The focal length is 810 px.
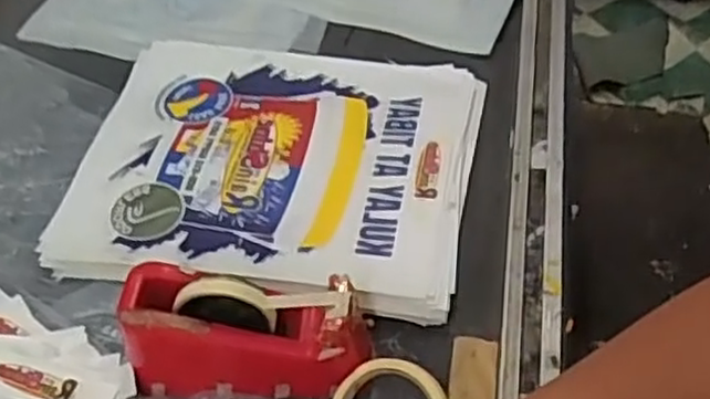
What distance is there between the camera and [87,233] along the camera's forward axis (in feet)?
2.626

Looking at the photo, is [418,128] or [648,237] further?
[648,237]

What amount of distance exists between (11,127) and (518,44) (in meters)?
0.591

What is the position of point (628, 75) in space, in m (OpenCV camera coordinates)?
(0.688, -0.311, 2.064)

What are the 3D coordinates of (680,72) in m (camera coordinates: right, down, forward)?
(0.762, -0.298, 1.923)

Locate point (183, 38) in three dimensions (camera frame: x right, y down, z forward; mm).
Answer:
(-218, -204, 1027)

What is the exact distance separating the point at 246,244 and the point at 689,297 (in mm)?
433

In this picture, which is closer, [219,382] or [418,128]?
[219,382]

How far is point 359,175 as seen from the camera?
819 millimetres

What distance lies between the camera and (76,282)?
2.494 ft

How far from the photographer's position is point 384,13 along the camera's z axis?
1.041 meters

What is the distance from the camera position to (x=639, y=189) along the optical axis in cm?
176.5

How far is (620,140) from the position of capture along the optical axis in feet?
6.091

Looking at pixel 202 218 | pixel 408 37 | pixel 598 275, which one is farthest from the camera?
pixel 598 275

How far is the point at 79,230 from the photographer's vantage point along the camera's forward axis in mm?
802

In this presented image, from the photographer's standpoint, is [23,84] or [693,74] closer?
[23,84]

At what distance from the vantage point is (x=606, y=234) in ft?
5.565

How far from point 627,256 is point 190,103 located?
106.6 cm

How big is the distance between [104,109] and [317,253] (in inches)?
14.32

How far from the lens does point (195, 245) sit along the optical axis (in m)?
0.780

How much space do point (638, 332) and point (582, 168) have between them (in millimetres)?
1403

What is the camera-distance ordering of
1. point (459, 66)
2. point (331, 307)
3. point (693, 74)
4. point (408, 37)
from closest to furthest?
point (331, 307) → point (459, 66) → point (408, 37) → point (693, 74)

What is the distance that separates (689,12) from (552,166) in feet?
4.692
